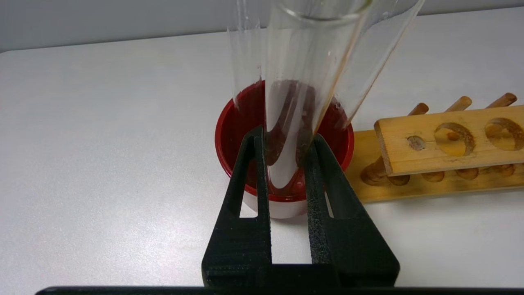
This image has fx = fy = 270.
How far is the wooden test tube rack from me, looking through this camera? 0.158m.
